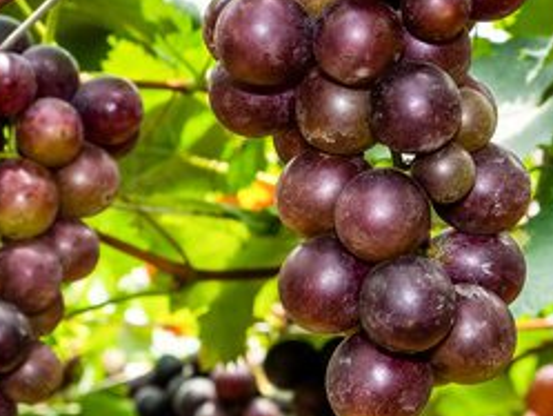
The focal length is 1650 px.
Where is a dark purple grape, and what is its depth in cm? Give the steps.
Pixel: (376, 385)
Endpoints: (327, 370), (425, 403)
Apparent span = sqrt((425 - 327)^2 + (403 - 370)^2) = 103 px
Actual span: about 2.5 cm
Distance = focal length * actual span / apparent span = 1650 * 2.5 / 103 = 40.0 cm
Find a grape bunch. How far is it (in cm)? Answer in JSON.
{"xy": [363, 87], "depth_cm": 41.5}
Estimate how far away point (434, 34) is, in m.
0.409
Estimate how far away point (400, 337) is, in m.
0.386
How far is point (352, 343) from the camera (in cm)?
40.7
